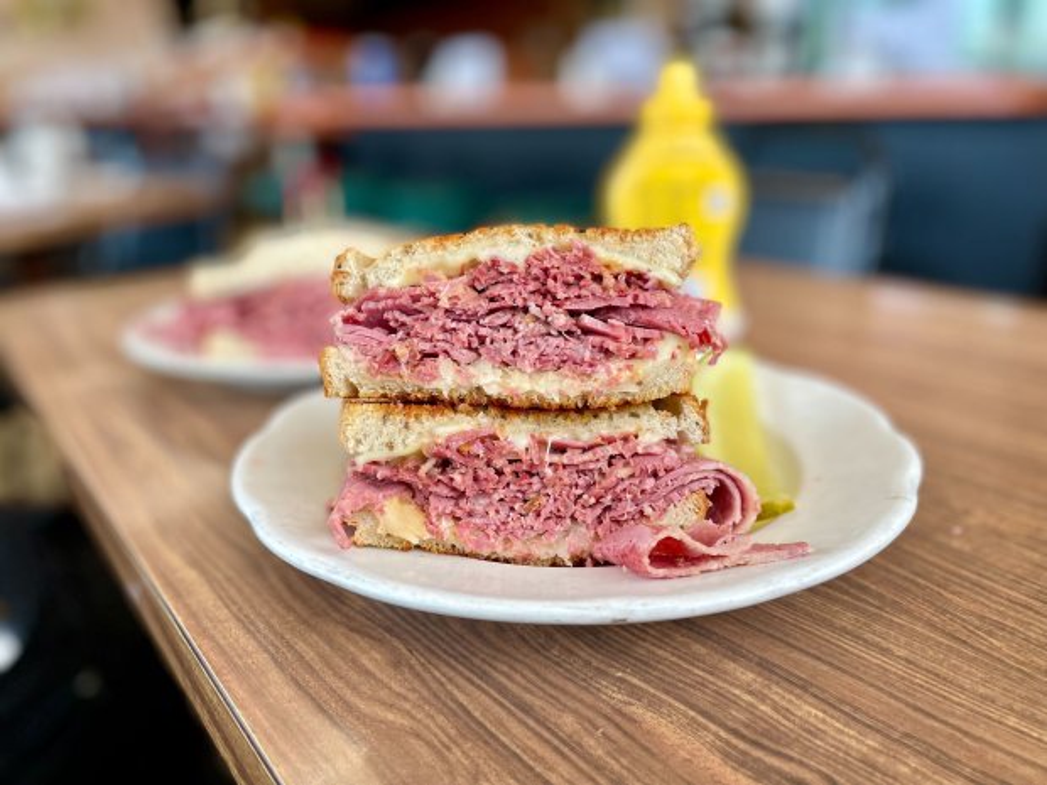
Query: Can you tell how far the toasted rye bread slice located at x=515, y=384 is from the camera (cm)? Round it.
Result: Roughly 44 centimeters
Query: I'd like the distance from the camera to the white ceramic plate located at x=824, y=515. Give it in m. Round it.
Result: Roughly 0.43 meters
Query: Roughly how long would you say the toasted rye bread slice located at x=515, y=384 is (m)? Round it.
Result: Roughly 0.13 meters
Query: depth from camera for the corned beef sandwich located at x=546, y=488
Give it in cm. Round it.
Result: Roughly 43 centimeters
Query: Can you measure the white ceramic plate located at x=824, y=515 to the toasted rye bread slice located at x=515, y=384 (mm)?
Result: Roughly 114 millimeters
